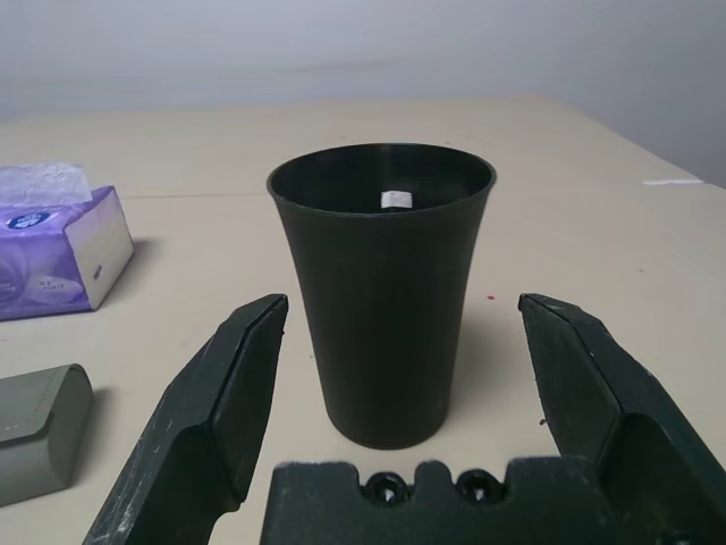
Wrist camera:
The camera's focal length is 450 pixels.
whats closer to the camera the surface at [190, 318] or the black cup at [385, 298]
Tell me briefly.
Going with the black cup at [385, 298].

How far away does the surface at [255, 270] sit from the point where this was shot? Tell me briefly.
0.346 m from the camera.

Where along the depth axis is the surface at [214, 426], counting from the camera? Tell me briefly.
The surface at [214, 426] sits about 0.080 m away.

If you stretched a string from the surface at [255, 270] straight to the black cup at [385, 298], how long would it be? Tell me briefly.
~0.217 m

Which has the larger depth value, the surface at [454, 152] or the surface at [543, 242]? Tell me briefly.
Looks like the surface at [543, 242].

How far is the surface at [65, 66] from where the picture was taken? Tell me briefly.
Roughly 1.070 m from the viewpoint.

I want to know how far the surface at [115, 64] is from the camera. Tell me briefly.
I'd say 1.063 m.

